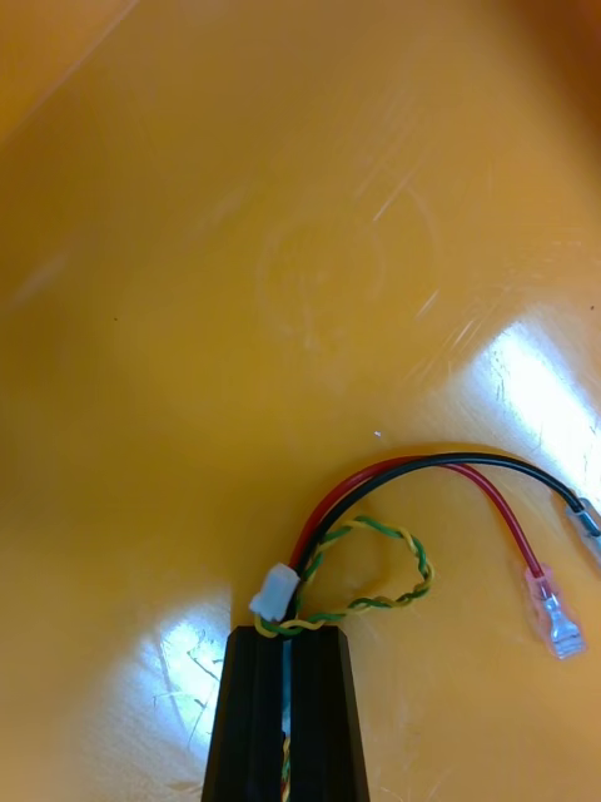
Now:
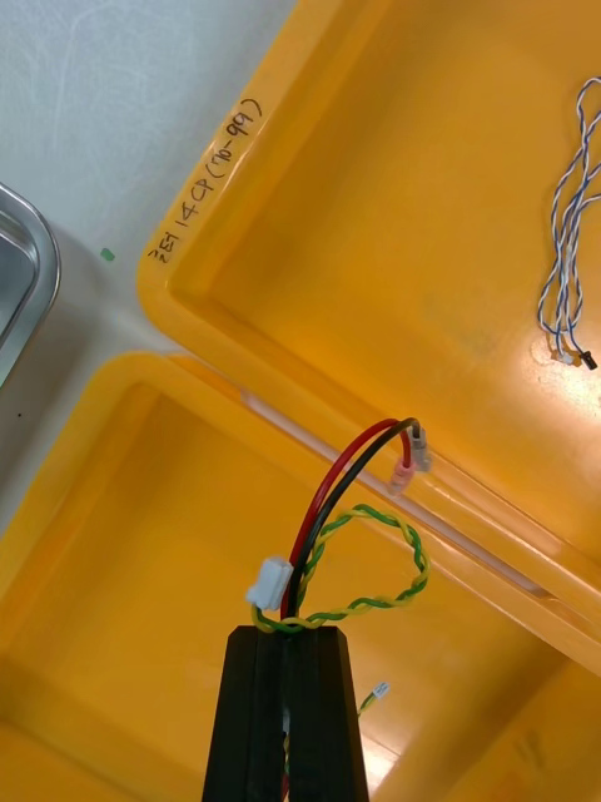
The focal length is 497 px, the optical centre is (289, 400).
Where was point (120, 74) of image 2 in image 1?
out of view
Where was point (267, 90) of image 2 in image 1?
out of view
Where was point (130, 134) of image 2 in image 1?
out of view
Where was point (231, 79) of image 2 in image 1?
out of view
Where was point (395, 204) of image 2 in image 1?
out of view
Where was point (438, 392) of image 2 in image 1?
out of view
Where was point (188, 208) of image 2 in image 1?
out of view
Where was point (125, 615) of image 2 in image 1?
out of view
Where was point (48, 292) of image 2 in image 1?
out of view
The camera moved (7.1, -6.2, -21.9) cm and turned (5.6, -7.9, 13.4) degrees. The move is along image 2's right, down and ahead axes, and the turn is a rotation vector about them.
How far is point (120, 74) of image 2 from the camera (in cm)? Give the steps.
In image 1: out of view, so can't triangulate
Depth ≈ 26.5 cm
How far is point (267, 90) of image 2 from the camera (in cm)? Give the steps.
In image 1: out of view, so can't triangulate
Depth ≈ 20.1 cm
